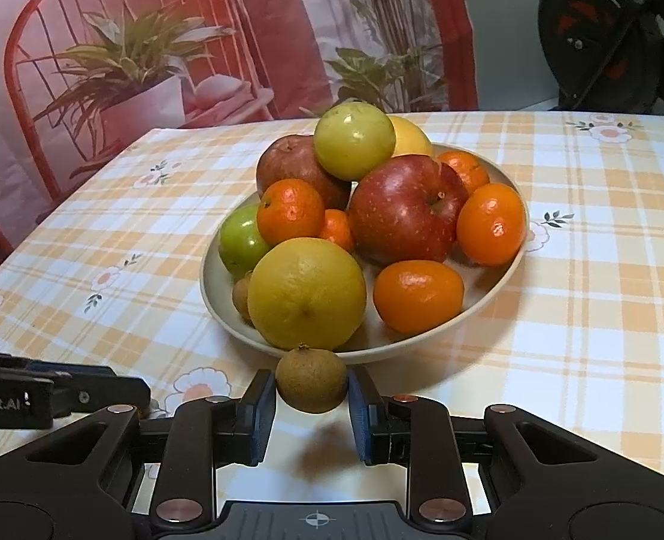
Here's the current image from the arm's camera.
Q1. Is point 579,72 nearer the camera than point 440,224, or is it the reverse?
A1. point 440,224

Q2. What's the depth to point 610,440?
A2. 5.8 inches

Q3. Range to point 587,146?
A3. 12.0 inches

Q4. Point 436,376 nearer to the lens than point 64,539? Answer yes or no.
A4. no

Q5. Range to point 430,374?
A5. 7.9 inches

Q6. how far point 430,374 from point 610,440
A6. 3.5 inches

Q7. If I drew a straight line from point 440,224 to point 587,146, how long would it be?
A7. 7.5 inches

